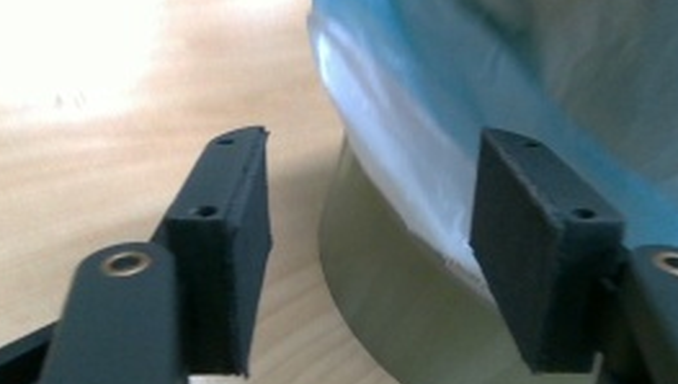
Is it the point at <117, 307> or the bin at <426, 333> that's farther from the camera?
The bin at <426, 333>.

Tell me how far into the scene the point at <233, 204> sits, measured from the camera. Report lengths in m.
Roughly 0.083 m from the viewpoint.

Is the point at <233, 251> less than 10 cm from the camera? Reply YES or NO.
YES

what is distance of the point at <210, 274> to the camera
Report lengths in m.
0.080 m, roughly.

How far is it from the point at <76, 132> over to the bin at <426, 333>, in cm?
roughly 18.1 cm

